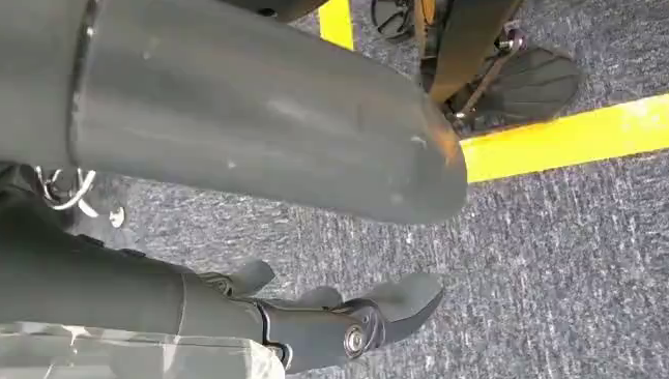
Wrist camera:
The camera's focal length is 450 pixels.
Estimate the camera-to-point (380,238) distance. Around 617 millimeters.
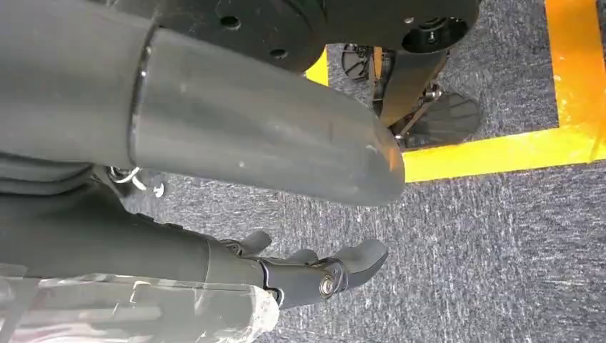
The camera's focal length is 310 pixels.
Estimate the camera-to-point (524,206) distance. Around 458 millimeters.
